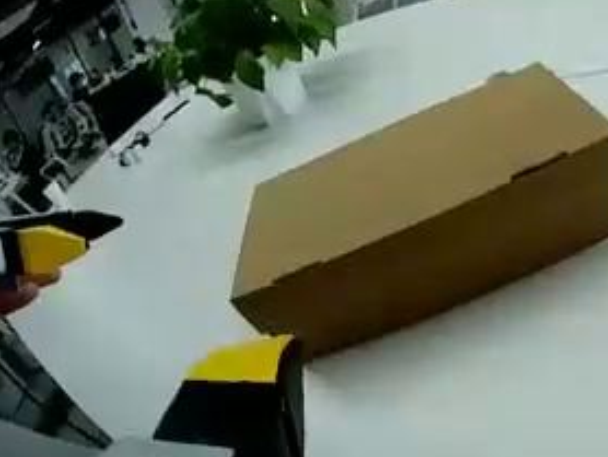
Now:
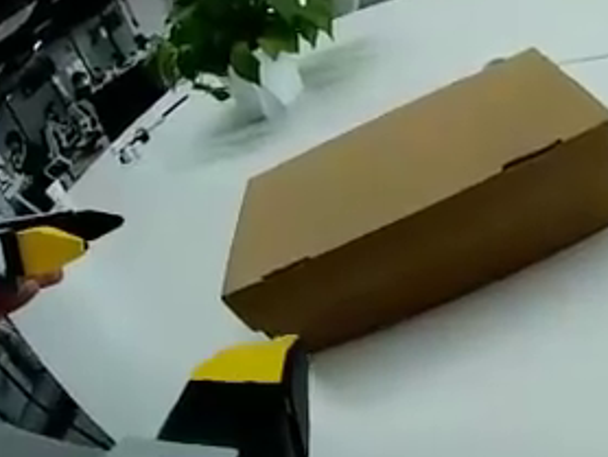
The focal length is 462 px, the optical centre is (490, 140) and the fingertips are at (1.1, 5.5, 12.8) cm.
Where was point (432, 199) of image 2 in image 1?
[441, 207]
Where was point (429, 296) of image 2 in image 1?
[435, 302]
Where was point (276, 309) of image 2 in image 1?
[283, 312]
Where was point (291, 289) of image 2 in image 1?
[300, 293]
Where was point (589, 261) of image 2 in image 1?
[590, 270]
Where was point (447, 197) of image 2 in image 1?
[456, 206]
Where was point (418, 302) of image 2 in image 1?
[424, 308]
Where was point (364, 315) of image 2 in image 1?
[370, 320]
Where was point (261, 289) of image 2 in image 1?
[270, 293]
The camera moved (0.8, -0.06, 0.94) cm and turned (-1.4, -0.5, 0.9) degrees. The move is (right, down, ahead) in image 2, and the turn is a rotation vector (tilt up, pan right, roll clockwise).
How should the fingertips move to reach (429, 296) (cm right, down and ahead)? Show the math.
In image 1: (435, 302)
Lens distortion: small
With the camera's turn undone = (435, 302) rotated by (1.4, 0.5, -0.9) degrees = (442, 290)
Shift in x = 442 − 429 = 13 px
Pixels from centre = 442 − 490 = -48 px
Depth = (focal length × move right − pixels from centre × move ahead) / shift = (462 × 0.8 − (-48) × 0.94) / 13 = (369.6 − (-45.12)) / 13 = 414.72 / 13 = 31.9 cm
Right of the camera ≈ -4.4 cm
Down from the camera ≈ 11.3 cm
From the fingertips = (right, down, depth) − fingertips = (-4.4, 11.3, 31.9) − (1.1, 5.5, 12.8) = (-5.5, 5.8, 19.1) cm
Between the fingers? no
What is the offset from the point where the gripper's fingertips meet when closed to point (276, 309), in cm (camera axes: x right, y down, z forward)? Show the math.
In image 1: (283, 312)
Lens distortion: too large to triangulate
Depth by eye ≈ 28.6 cm
Right of the camera ≈ -15.1 cm
Down from the camera ≈ 12.0 cm
From the fingertips = (right, down, depth) − fingertips = (-15.1, 12.0, 28.6) − (1.1, 5.5, 12.8) = (-16.2, 6.5, 15.8) cm
Between the fingers? no
